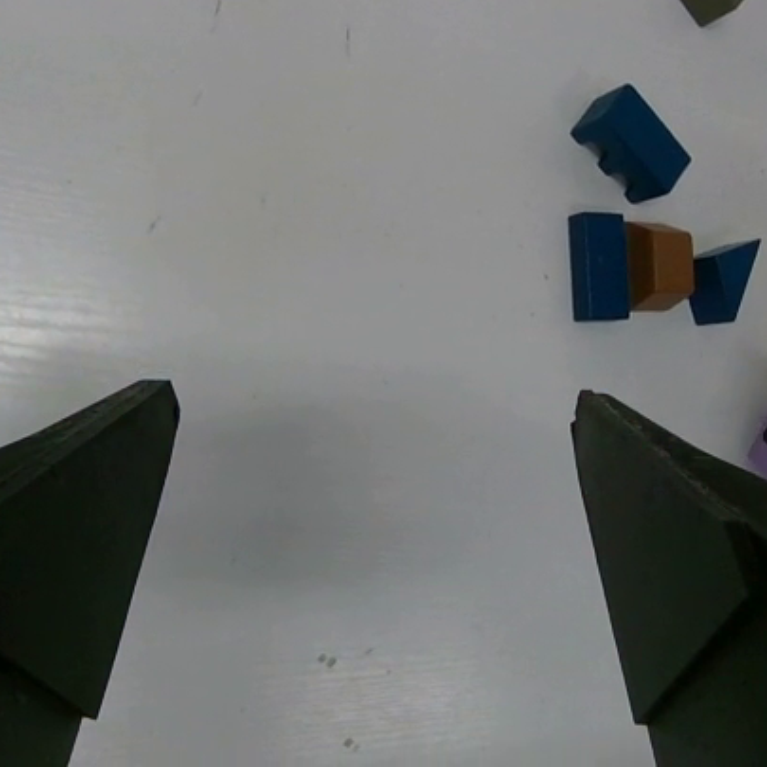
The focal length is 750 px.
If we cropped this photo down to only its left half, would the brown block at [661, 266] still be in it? no
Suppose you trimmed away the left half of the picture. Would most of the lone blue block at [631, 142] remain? yes
